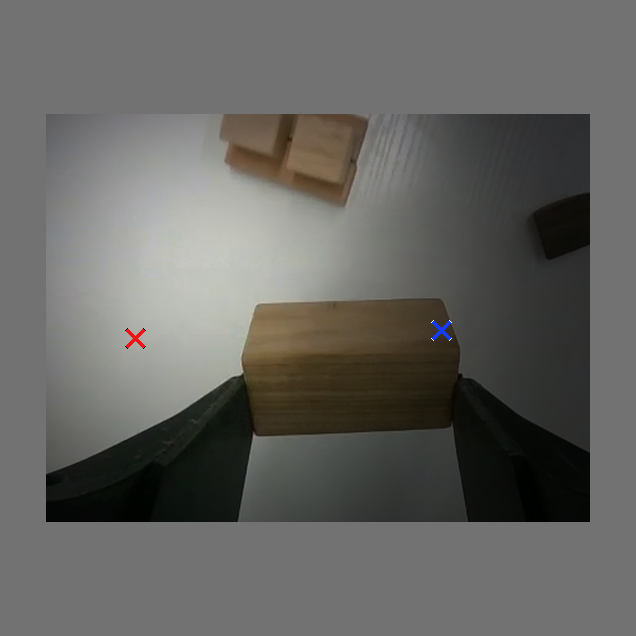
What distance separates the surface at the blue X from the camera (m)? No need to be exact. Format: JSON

{"result_m": 0.14}

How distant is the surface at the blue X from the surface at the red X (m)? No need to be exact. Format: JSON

{"result_m": 0.26}

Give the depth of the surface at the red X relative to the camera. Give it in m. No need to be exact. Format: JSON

{"result_m": 0.35}

